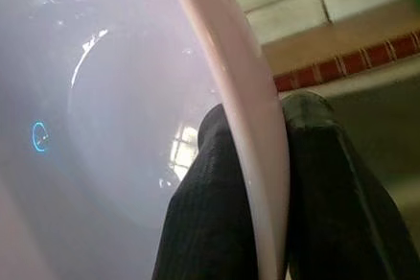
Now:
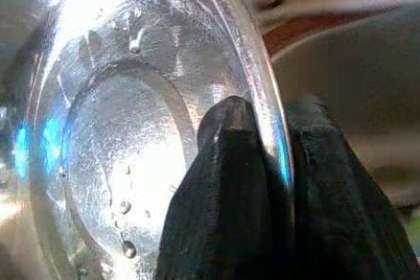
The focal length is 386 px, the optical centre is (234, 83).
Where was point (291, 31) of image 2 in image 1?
hidden
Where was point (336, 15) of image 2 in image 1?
hidden
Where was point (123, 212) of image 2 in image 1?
out of view
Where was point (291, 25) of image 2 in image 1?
hidden
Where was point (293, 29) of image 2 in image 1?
hidden
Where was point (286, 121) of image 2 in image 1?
moved
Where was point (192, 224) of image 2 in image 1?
on the gripper
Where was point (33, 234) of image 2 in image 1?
out of view
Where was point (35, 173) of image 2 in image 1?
out of view
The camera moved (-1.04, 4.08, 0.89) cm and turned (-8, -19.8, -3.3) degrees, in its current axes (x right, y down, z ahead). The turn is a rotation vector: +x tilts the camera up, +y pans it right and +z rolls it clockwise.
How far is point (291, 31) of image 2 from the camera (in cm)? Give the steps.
Match in image 1: hidden, so can't triangulate
Depth by eye: about 34.5 cm
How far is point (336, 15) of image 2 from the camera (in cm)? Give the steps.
Match in image 1: hidden, so can't triangulate
Depth by eye: about 32.5 cm
